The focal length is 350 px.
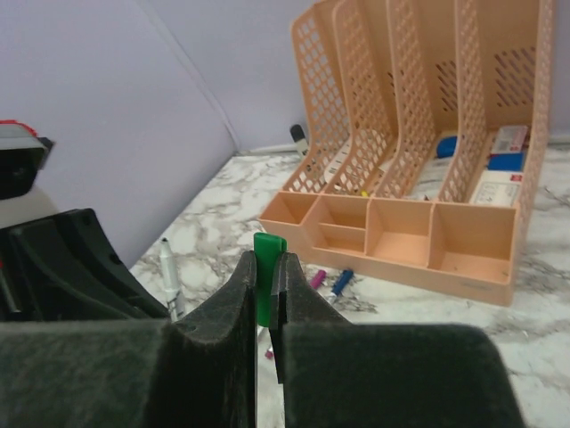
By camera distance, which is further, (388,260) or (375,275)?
(375,275)

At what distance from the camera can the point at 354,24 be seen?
1.747 ft

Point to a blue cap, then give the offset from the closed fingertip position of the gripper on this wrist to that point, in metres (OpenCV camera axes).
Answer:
(343, 281), offset (0.084, 0.071, 0.326)

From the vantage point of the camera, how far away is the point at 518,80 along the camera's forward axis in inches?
19.58

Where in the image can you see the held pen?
(167, 275)

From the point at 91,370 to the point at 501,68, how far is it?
0.61 meters

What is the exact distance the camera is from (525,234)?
0.40 meters

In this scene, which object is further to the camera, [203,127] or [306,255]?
[203,127]

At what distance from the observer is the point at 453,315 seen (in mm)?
389

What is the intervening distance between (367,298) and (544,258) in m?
0.20

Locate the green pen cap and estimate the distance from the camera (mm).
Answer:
(269, 249), 140 mm

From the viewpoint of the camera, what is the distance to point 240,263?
0.404ft

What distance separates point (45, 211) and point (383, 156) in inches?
21.18

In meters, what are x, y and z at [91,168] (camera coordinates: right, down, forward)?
(-0.395, -0.096, 0.705)

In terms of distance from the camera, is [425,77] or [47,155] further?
[425,77]

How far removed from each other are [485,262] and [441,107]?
291 mm

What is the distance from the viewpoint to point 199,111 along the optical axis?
2.893 feet

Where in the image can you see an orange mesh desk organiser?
(419, 134)

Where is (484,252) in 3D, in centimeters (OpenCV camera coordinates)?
(23.6, 4.4, 41.4)

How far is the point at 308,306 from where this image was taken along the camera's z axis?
87 millimetres

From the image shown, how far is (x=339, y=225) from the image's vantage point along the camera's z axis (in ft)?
1.73

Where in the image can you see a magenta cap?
[316, 279]
